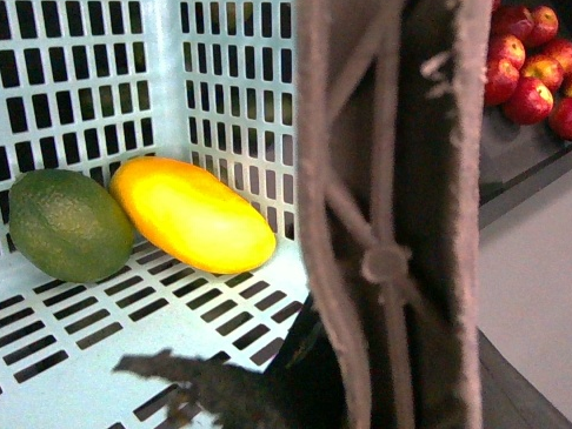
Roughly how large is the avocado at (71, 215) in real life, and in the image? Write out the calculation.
Real span ≈ 6.5 cm
Edges: (71, 171), (71, 282)
Span in pixels = 282 − 171 = 111 px
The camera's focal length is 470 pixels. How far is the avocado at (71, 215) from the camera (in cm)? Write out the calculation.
Distance = focal length × real span / span in pixels = 470 × 6.5 / 111 = 27.5 cm
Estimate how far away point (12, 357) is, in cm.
23.3
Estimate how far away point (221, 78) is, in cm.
30.2
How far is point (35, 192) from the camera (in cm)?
26.3
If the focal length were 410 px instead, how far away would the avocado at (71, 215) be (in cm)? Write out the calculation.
Distance = focal length × real span / span in pixels = 410 × 6.5 / 111 = 24.0 cm
